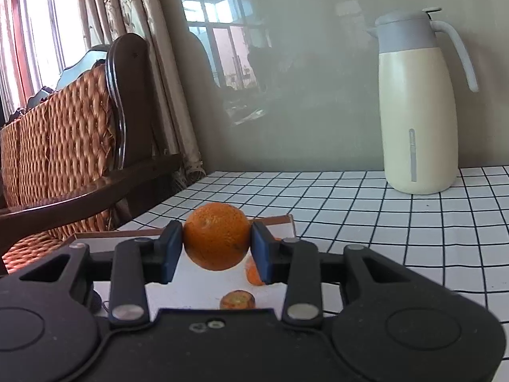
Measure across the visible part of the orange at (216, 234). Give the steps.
Real size ≈ 3.3 cm
Edge pixels: (215, 270), (217, 202)
Size in pixels = √((217 − 215)² + (270 − 202)²) = 68 px
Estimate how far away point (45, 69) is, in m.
1.550
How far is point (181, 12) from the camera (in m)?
0.710
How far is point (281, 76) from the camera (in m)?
0.607
